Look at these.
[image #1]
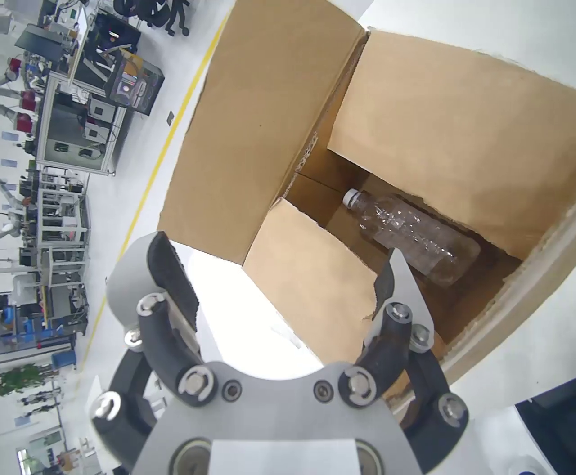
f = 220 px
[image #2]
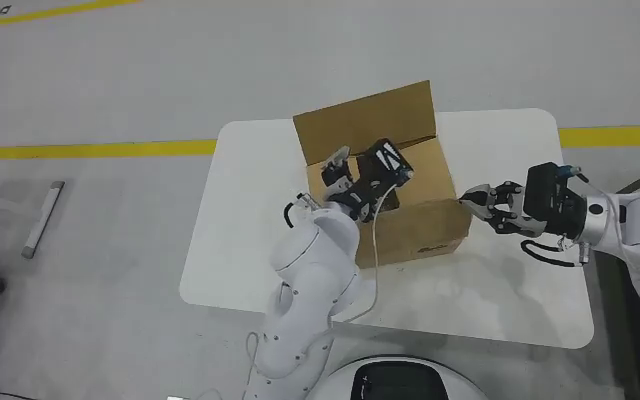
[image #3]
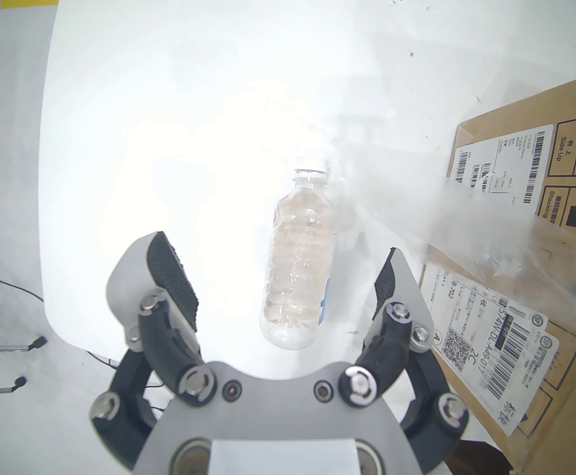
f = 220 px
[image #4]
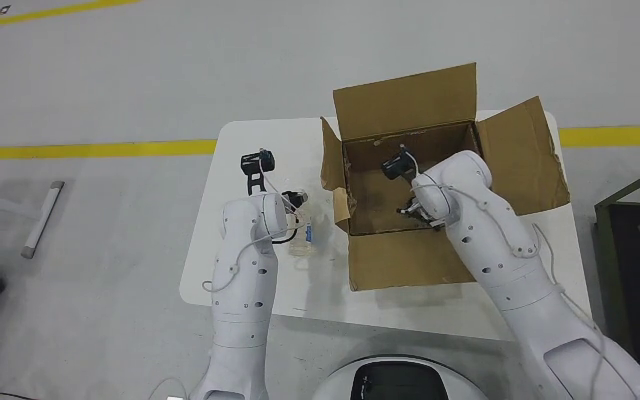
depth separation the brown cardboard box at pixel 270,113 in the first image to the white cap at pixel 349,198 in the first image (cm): 9.9
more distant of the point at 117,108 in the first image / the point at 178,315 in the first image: point at 117,108 in the first image
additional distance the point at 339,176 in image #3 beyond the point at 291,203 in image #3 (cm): 4.4
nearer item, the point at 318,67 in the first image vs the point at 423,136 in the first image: point at 423,136 in the first image
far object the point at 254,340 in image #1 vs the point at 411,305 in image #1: point at 254,340 in image #1
